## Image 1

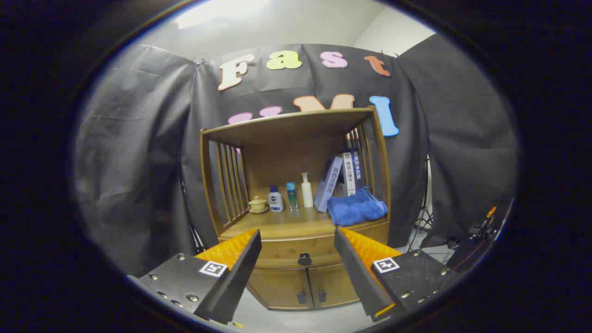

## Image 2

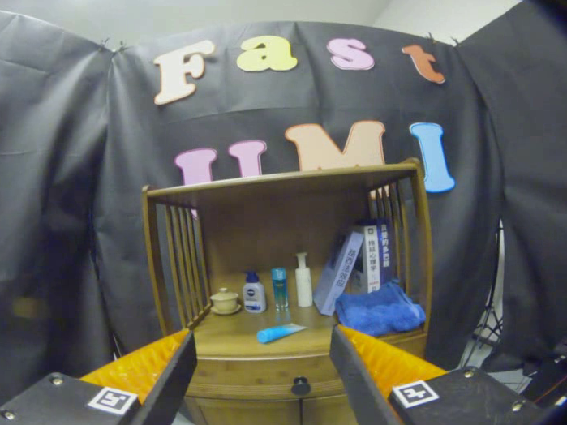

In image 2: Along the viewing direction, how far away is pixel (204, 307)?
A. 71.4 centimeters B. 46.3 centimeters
A
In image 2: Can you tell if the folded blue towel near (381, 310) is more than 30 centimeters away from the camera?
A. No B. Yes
B
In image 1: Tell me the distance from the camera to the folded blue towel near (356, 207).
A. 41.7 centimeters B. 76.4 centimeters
A
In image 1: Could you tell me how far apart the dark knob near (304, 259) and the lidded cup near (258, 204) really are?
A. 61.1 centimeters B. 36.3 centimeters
B
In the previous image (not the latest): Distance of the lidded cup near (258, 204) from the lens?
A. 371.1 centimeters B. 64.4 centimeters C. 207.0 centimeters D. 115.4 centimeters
B
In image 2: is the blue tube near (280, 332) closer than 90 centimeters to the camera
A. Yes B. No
A
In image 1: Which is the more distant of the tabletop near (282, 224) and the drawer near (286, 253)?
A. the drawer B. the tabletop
B
